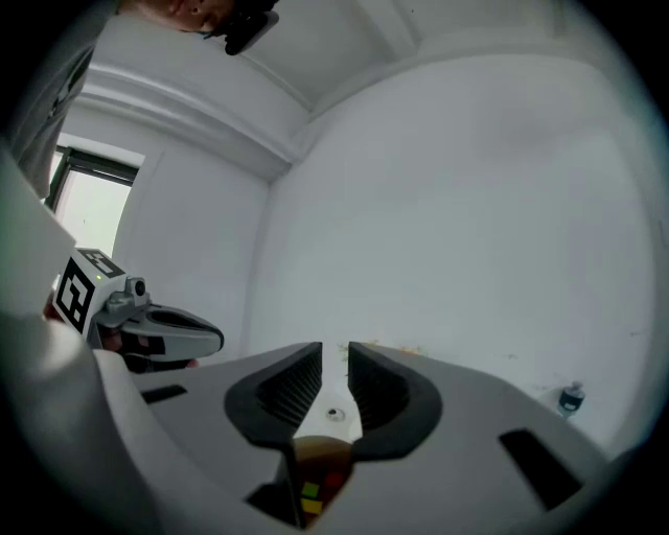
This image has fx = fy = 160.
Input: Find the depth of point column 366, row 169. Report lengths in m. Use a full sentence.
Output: Point column 366, row 169 appears at a camera distance of 0.623 metres.
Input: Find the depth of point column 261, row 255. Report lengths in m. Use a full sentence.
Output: Point column 261, row 255 appears at a camera distance of 1.129 metres.
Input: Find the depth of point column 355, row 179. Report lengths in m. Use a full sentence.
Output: Point column 355, row 179 appears at a camera distance of 0.655 metres.
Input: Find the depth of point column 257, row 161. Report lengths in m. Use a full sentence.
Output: Point column 257, row 161 appears at a camera distance of 1.047 metres.
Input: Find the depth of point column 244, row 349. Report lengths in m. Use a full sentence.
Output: Point column 244, row 349 appears at a camera distance of 1.099 metres.
